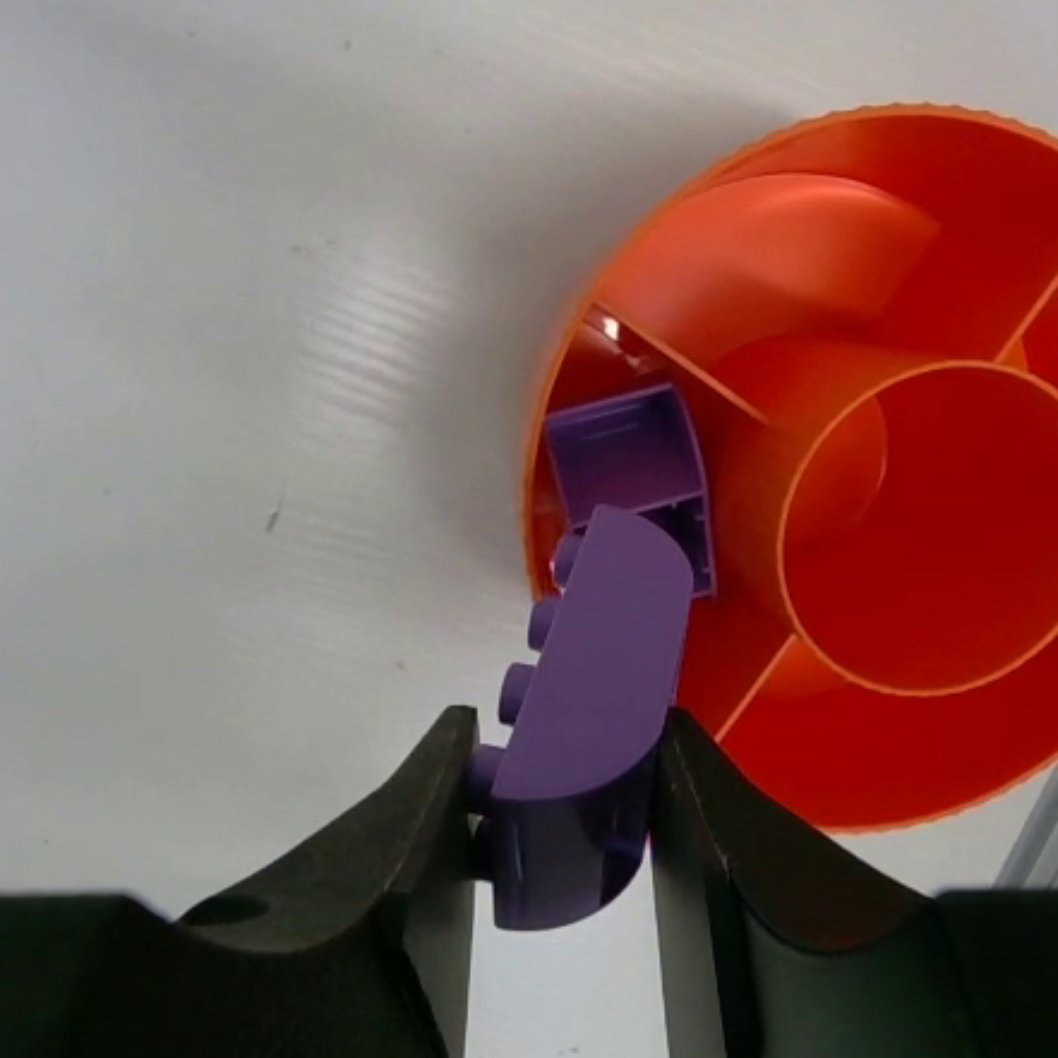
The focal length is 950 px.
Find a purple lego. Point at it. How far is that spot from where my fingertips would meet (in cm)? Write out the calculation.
Where the fingertips would meet: pixel (563, 720), depth ≈ 14.9 cm
Purple lego: pixel (560, 797), depth ≈ 11.7 cm
Ahead = object depth - fingertip depth = 11.7 - 14.9 = -3.2 cm
Right of the fingertips ≈ 0.0 cm
Down from the fingertips ≈ 0.5 cm
Total distance = √(ahead² + right² + down²) = √((-3.2)² + 0.0² + 0.5²) = 3.2 cm
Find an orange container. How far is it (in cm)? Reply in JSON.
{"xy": [972, 377], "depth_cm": 17.2}
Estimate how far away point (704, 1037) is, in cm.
7.9
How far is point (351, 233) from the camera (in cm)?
25.0
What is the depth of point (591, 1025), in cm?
33.2
